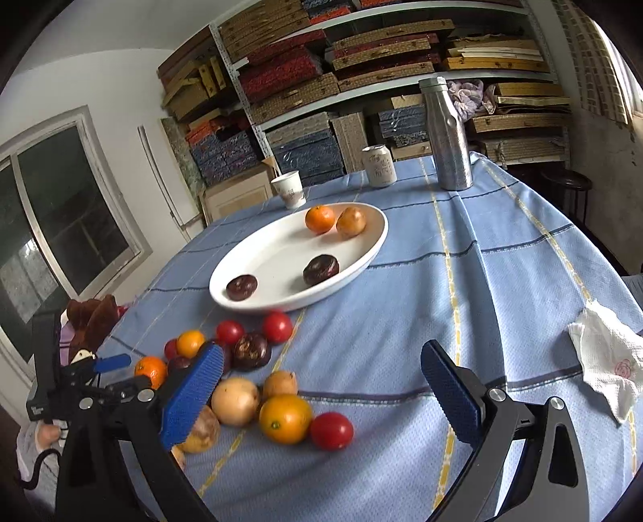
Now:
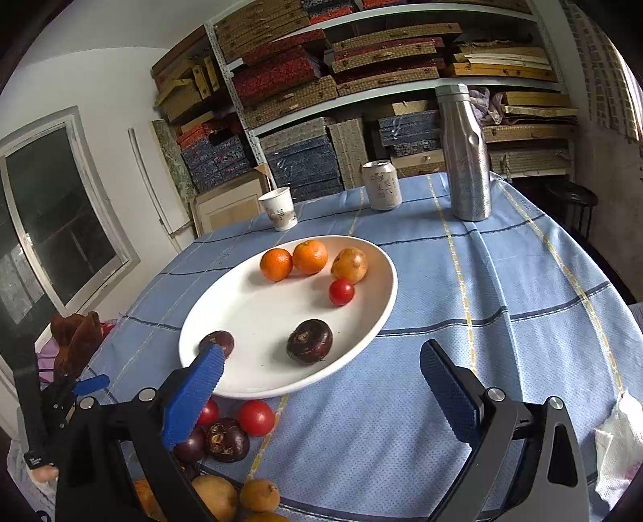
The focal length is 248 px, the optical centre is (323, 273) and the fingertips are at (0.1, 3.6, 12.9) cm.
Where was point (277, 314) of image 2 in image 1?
[292, 261]
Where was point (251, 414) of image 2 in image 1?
[273, 325]
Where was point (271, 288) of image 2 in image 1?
[287, 244]
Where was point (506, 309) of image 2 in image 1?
[476, 242]
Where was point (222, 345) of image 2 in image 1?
[248, 283]
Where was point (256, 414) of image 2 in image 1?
[277, 324]
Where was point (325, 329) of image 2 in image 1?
[333, 259]
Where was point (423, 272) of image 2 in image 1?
[411, 226]
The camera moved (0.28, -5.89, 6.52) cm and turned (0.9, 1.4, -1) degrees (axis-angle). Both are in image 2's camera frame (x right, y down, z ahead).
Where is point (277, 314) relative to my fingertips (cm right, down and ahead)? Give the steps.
Same point in image 1: (292, 261)
Lens distortion: small
Corrected for the turn = (292, 261) rotated by (-0.9, -1.4, 1) degrees = (286, 264)
Shift in y = 264 − 314 = -50 px
Pixels from centre = 264 − 273 = -9 px
Depth = (focal length × move down − pixels from centre × move ahead) ÷ shift = (248 × (-5.89) − (-9) × 6.52) ÷ (-50) = (-1460.72 − (-58.68)) ÷ (-50) = -1402.04 ÷ (-50) = 28.0 cm
Right of the camera = (x − centre x) × depth ÷ focal length = (277 − 323) × 28.0 ÷ 248 = -5.2 cm
Down from the camera = (y − centre y) × depth ÷ focal length = (314 − 273) × 28.0 ÷ 248 = 4.6 cm
From the fingertips = (right, down, depth) − fingertips = (-5.2, 4.6, 28.0) − (0.1, 3.6, 12.9) = (-5.3, 1.0, 15.1) cm
Between the fingers? no
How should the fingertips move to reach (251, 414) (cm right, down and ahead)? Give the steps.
Same point in image 1: (273, 325)
Lens distortion: too large to triangulate
Depth by eye ≈ 16.1 cm
Right of the camera ≈ -5.5 cm
Down from the camera ≈ 10.7 cm
From the fingertips = (right, down, depth) − fingertips = (-5.5, 10.7, 16.1) − (0.1, 3.6, 12.9) = (-5.6, 7.1, 3.2) cm
Between the fingers? no
